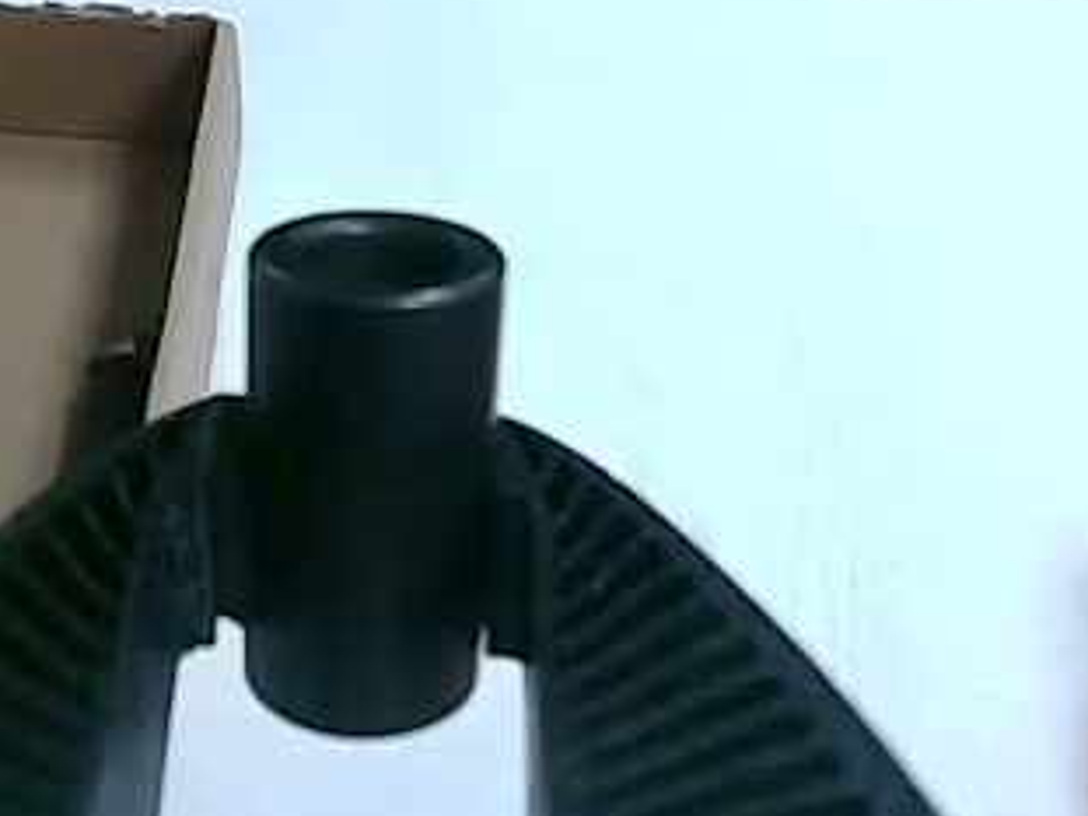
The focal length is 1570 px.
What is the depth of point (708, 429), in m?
0.379
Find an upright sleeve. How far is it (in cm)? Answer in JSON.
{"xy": [372, 383], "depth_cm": 12.9}
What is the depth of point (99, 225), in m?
0.405
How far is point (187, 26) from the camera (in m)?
0.382
